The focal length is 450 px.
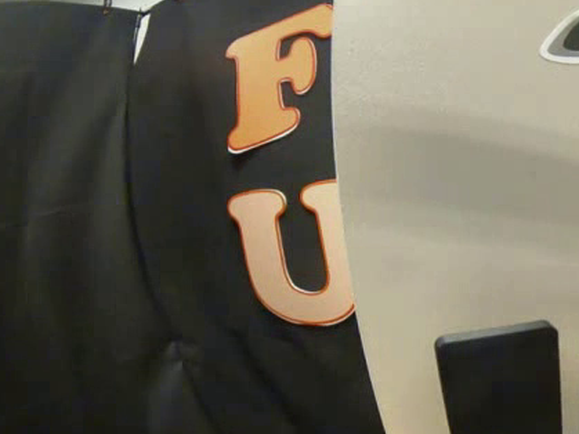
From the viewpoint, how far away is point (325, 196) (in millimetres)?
763

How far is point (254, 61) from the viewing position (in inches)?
33.99

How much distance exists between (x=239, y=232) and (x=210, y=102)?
31.1 centimetres

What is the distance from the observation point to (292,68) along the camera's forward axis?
0.810 metres

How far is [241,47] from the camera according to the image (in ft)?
2.915

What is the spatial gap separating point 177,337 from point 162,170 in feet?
1.298

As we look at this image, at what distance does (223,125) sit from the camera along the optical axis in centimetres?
89.8

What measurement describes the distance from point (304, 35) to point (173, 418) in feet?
2.949

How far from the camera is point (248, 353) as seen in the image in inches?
35.60

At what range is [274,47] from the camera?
84.0 centimetres

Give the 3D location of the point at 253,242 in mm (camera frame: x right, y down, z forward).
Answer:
(-69, 51, 859)

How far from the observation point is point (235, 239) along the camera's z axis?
0.883 metres

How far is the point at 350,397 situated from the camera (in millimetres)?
780

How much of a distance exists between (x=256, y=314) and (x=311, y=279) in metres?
0.160

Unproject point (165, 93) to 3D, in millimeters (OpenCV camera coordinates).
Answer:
(-323, -317, 996)

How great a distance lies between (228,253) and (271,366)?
0.263 metres

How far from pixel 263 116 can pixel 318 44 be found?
17.5 centimetres

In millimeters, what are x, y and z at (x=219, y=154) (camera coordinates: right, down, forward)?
(-151, -140, 902)
